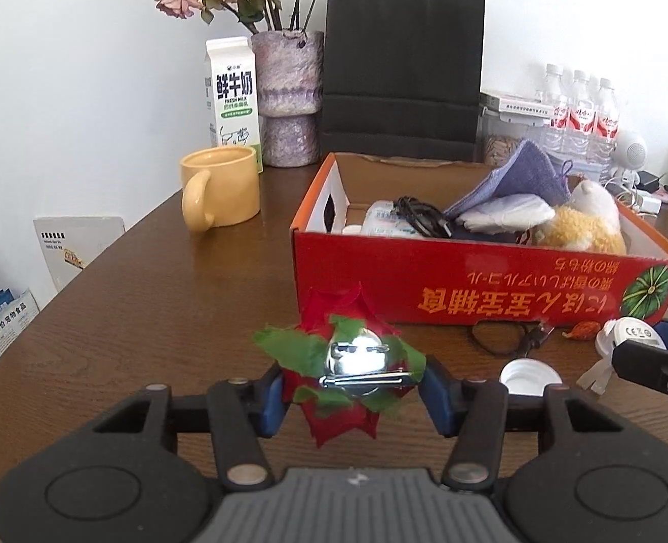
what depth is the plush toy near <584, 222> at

27.3 centimeters.

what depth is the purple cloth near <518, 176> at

30.7 centimeters.

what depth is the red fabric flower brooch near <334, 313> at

14.5 centimeters.

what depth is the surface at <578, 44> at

52.1 centimeters.

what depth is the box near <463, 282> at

24.6 centimeters.

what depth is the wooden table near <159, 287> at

32.4 centimeters.

